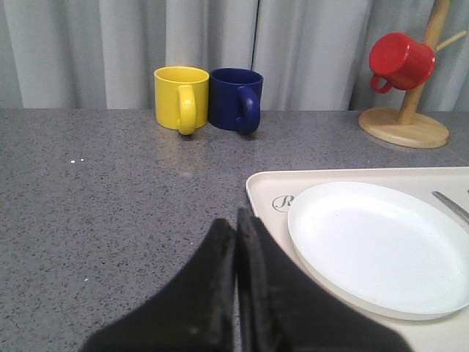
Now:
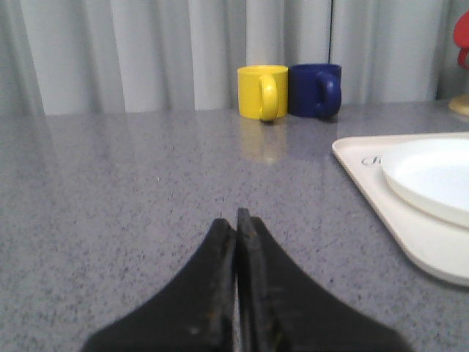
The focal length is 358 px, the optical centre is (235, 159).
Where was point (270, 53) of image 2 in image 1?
[191, 53]
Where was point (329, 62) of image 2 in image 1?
[252, 68]
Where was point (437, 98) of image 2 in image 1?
[350, 109]
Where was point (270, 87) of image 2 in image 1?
[188, 101]
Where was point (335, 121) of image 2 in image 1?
[254, 138]
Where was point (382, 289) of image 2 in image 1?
out of view
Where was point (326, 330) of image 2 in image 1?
on the gripper
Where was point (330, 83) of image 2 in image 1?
[250, 101]
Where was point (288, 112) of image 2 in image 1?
[208, 121]
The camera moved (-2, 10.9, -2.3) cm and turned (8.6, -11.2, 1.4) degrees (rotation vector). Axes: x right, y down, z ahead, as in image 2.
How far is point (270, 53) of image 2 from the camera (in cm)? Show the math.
Same point in image 1: (191, 53)
Lens distortion: small
Corrected for the turn = (191, 53) rotated by (-8.6, 11.2, -1.4) degrees = (260, 110)
Parallax in y = 110 - 53 = 57 px
Pixels from centre = 110 - 159 = -49 px
Depth = (focal length * move down - pixels from centre * move ahead) / parallax = (358 * 10.9 - (-49) * (-2.3)) / 57 = (3902.2 - 112.7) / 57 = 3789.5 / 57 = 66.5 cm
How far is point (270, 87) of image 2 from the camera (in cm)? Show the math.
Same point in image 1: (188, 101)
Lens distortion: small
Corrected for the turn = (188, 101) rotated by (-8.6, 11.2, -1.4) degrees = (258, 156)
Parallax in y = 156 - 87 = 69 px
Pixels from centre = 156 - 159 = -3 px
Depth = (focal length * move down - pixels from centre * move ahead) / parallax = (358 * 10.9 - (-3) * (-2.3)) / 69 = (3902.2 - 6.9) / 69 = 3895.3 / 69 = 56.5 cm
